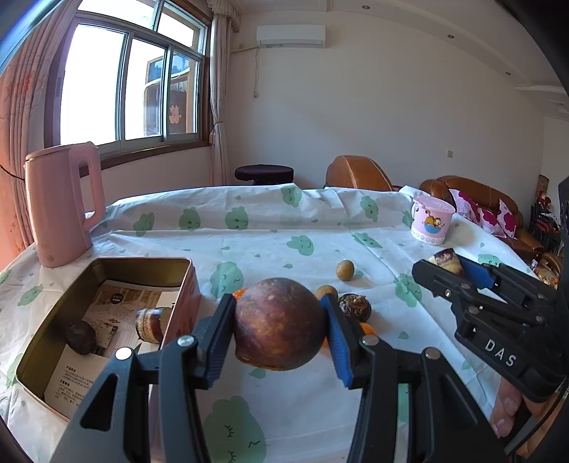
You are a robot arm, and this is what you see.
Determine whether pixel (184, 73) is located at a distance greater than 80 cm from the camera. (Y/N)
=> Y.
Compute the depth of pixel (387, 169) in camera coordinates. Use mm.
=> 2264 mm.
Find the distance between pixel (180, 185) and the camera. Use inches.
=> 69.1 in.
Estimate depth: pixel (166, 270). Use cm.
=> 22.8 cm.
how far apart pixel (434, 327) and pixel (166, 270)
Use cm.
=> 31.7 cm.
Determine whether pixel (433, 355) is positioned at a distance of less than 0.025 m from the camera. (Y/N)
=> N.
